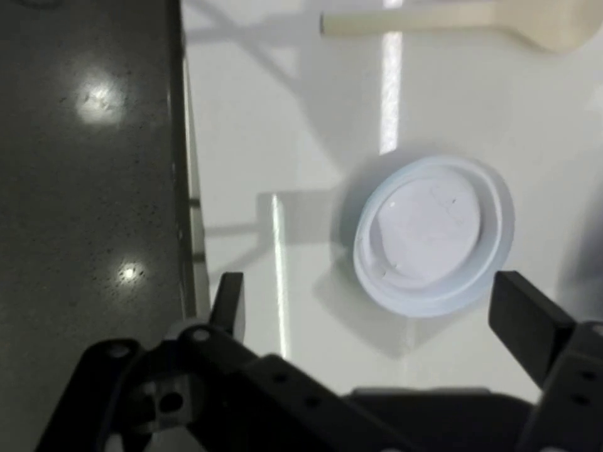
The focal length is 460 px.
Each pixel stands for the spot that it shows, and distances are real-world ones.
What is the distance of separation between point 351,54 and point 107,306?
106.2 centimetres

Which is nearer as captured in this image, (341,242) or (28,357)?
(341,242)

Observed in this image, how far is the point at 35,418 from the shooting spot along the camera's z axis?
3.837 ft

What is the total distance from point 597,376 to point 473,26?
19.6 cm

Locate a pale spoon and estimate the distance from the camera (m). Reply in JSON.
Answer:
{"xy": [544, 22], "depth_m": 0.238}

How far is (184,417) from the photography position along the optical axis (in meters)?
0.115

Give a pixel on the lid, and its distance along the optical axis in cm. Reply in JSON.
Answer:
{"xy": [429, 231], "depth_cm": 27.1}

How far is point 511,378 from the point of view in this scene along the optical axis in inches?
12.85

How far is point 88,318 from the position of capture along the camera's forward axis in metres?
1.121

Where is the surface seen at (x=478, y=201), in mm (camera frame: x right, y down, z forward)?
(102, -14, 271)

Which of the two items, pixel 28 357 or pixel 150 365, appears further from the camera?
pixel 28 357

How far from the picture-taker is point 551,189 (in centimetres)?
28.0

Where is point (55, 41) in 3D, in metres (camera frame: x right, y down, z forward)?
(-0.502, -0.376, 0.925)

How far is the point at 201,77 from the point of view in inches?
8.54

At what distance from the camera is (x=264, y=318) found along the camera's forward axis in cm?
26.7

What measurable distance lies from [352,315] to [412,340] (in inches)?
1.86

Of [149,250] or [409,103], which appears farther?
[149,250]

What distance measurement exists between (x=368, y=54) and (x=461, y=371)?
0.215 m

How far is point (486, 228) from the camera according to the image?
0.913 ft
